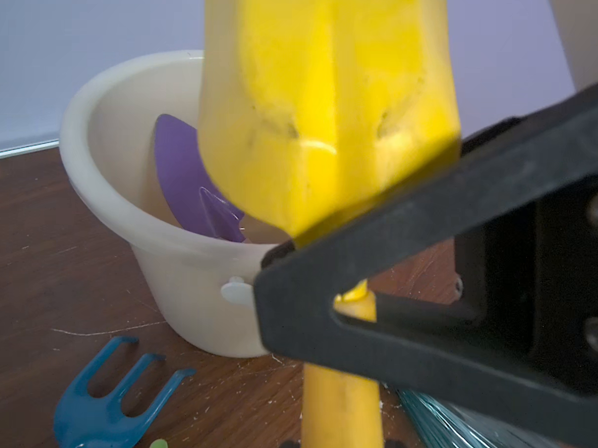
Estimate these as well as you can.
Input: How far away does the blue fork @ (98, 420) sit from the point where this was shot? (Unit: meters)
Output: About 0.257 metres
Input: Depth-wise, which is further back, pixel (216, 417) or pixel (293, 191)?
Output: Pixel (216, 417)
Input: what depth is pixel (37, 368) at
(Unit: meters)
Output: About 0.293 metres
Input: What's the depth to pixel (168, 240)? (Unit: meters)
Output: About 0.175 metres
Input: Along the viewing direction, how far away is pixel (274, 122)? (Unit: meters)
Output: About 0.073 metres
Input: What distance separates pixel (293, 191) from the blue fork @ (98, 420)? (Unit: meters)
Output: About 0.278 metres
